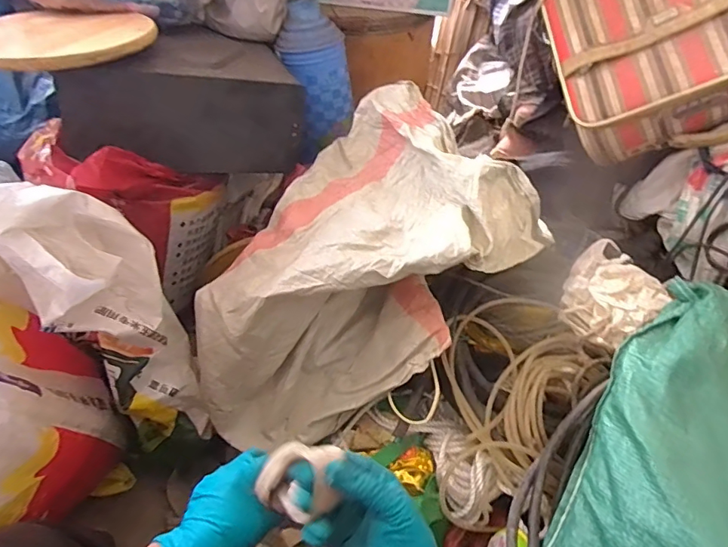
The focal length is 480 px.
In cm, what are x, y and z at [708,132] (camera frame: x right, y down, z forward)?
(64.5, -26.3, 89.3)

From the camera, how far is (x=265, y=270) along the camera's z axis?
0.78 m

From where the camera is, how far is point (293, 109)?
0.87 m

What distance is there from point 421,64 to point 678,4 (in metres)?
0.55

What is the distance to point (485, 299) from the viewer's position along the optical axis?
904mm

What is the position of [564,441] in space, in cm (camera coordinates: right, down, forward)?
(31.3, 26.2, 74.4)

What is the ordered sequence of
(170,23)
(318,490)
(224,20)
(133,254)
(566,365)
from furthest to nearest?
(224,20) > (170,23) > (566,365) > (133,254) > (318,490)

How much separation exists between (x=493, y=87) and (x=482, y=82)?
36 millimetres

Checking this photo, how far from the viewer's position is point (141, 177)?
794 mm

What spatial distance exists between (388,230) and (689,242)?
641 mm

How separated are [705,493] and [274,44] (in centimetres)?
105.2

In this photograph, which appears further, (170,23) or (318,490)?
(170,23)

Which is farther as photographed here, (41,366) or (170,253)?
(170,253)

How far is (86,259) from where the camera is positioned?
2.141 feet

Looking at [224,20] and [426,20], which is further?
[426,20]

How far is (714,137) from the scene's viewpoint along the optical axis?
0.89 metres

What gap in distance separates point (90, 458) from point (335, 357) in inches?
17.05

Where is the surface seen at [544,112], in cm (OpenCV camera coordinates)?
(39.5, -35.3, 104.6)

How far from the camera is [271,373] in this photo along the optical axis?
847mm

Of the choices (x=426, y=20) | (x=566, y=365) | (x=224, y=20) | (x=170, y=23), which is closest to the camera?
(x=566, y=365)

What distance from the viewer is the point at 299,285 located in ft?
2.39

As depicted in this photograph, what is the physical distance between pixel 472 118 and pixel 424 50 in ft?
0.71

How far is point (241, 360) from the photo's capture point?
799mm
